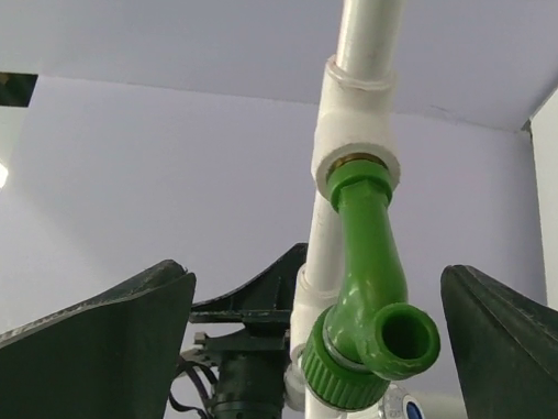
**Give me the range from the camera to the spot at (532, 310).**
roughly 97 millimeters

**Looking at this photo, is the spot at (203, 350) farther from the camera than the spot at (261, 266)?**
no

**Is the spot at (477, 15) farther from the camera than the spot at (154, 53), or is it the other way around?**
the spot at (154, 53)

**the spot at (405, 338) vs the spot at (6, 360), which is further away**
the spot at (405, 338)

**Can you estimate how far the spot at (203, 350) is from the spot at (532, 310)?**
roughly 339 millimeters

